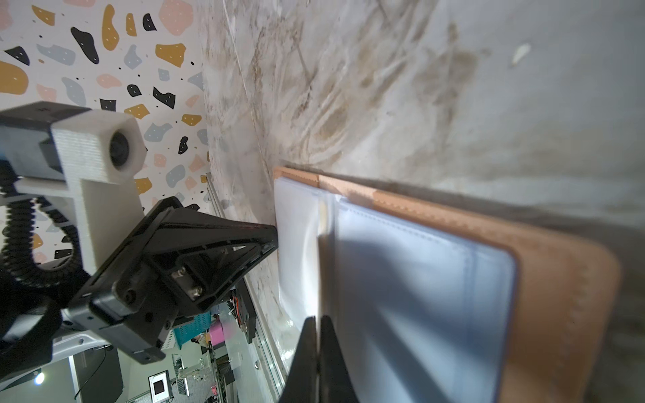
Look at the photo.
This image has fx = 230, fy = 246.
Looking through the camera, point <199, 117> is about 533 mm away.
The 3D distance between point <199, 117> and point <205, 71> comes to 162 mm.
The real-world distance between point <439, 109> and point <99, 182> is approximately 165 mm.
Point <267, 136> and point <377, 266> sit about 138 mm from each other.
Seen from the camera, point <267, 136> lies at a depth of 187 mm.
